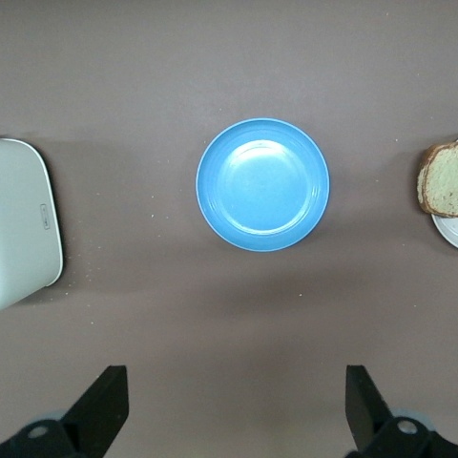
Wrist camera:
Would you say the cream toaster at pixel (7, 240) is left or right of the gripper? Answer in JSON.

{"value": "left"}

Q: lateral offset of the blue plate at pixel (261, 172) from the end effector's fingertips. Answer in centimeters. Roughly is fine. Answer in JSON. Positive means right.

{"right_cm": 1}

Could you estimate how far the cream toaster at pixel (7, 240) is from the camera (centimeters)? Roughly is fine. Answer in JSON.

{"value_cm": 46}

